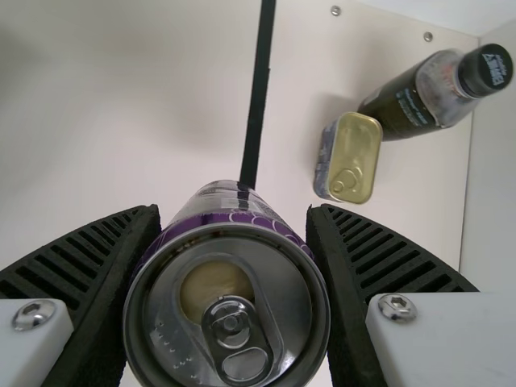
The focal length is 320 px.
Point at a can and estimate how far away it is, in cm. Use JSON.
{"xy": [226, 308], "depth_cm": 7.9}
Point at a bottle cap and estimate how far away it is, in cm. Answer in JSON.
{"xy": [484, 68], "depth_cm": 25.1}
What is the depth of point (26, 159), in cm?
32.1
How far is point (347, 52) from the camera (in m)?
0.41
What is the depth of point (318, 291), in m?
0.09
